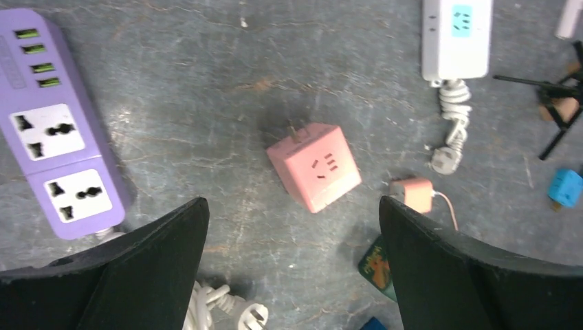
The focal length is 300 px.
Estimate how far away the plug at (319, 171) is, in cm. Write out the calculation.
Real size ≈ 7.2 cm
Endpoints: (298, 131), (335, 200)
Size in pixels = √((335 − 298)² + (200 − 131)²) = 78 px
Depth = focal length × real size / size in pixels = 300 × 7.2 / 78 = 27.7 cm
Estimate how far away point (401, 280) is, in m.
0.118
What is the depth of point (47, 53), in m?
0.198
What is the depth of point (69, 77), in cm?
20.7
